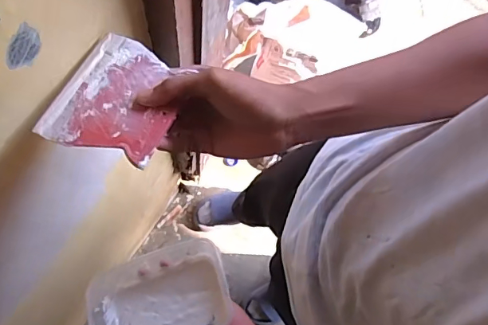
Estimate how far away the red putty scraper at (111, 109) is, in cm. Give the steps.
Endpoints: (132, 39), (79, 147)
True size ≈ 10.5 cm
Apparent size = √((132 - 79)² + (147 - 39)²) = 120 px
Focal length ≈ 450 px
Depth = focal length · true size / apparent size = 450 · 10.5 / 120 = 39.4 cm
